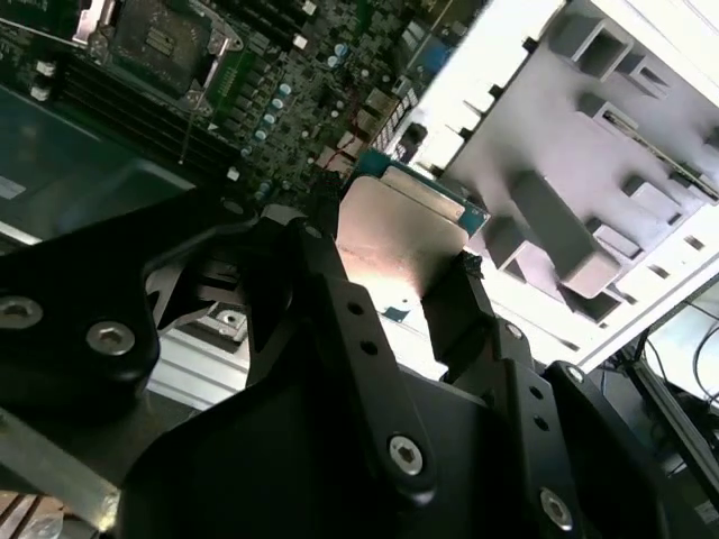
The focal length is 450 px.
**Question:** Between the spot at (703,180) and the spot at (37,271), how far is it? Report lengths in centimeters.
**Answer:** 44.9 centimeters

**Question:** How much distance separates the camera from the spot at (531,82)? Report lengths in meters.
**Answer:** 0.346 meters

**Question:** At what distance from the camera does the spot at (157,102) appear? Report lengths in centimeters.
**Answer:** 34.0 centimeters

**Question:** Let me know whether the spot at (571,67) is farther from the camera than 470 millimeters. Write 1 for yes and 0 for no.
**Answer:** 0

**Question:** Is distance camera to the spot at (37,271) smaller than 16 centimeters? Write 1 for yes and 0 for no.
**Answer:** 1

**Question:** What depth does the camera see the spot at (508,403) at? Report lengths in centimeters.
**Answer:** 8.7 centimeters

